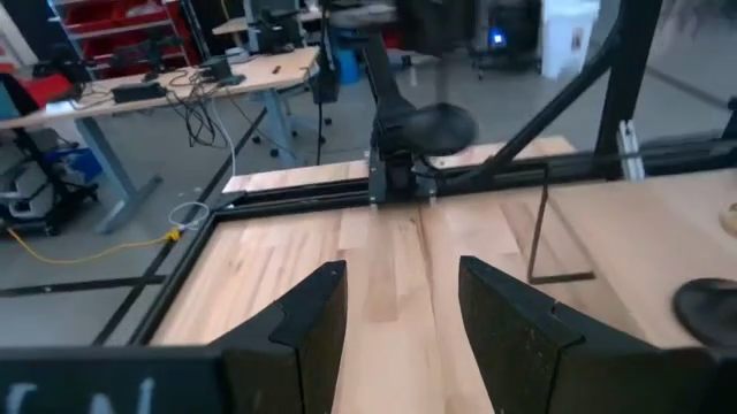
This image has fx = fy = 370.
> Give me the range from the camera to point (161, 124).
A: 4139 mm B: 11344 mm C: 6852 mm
A
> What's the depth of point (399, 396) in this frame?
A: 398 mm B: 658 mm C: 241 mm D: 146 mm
A
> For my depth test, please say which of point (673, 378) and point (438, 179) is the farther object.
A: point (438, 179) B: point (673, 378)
A
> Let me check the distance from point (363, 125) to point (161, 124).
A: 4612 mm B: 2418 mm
B
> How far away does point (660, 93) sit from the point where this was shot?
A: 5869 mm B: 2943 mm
B
